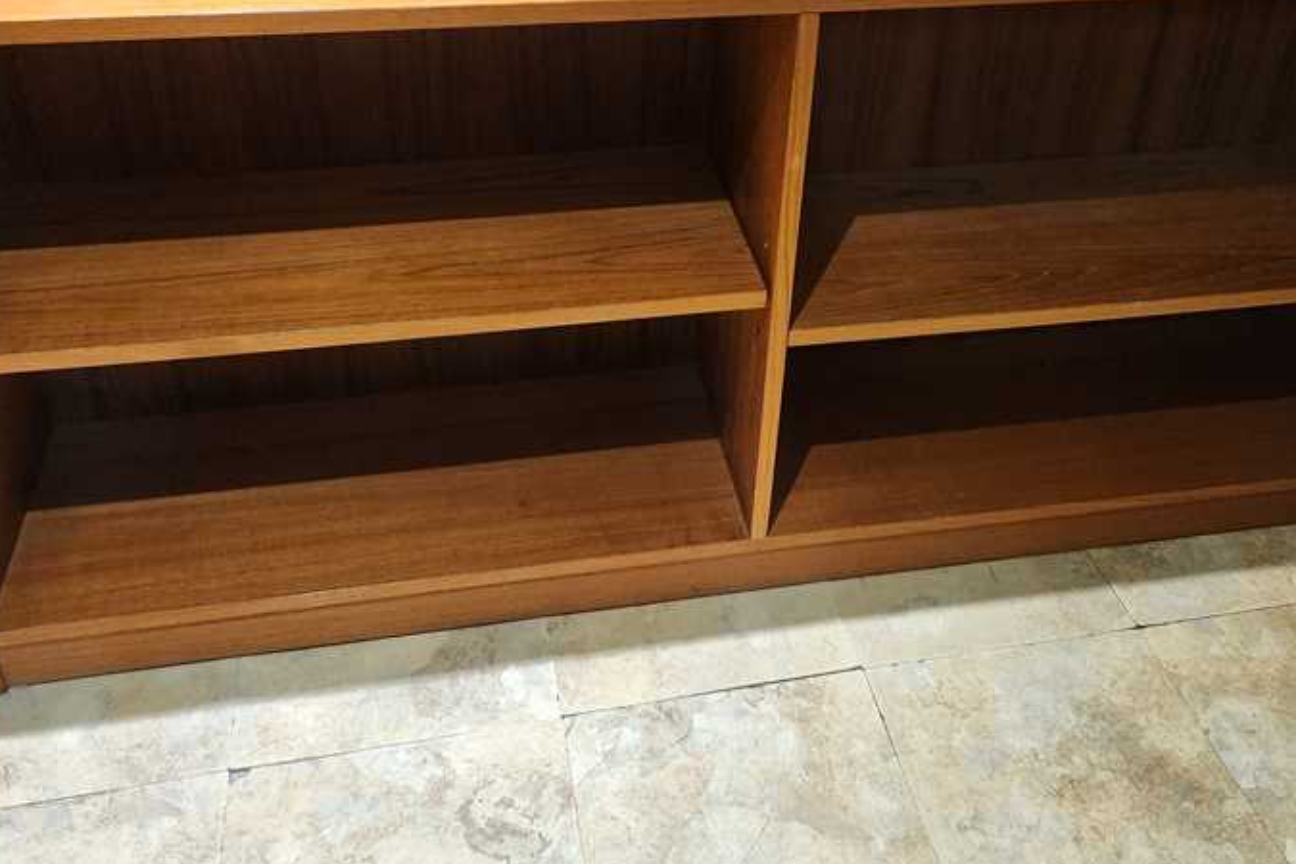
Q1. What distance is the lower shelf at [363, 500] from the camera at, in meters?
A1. Relative to the camera, the lower shelf at [363, 500] sits at a depth of 1.81 m.

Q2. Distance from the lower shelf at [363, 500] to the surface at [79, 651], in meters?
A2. Measured point to point, the surface at [79, 651] and the lower shelf at [363, 500] are 0.29 m apart.

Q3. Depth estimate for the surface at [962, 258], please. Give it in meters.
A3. The surface at [962, 258] sits 1.75 m from the camera.

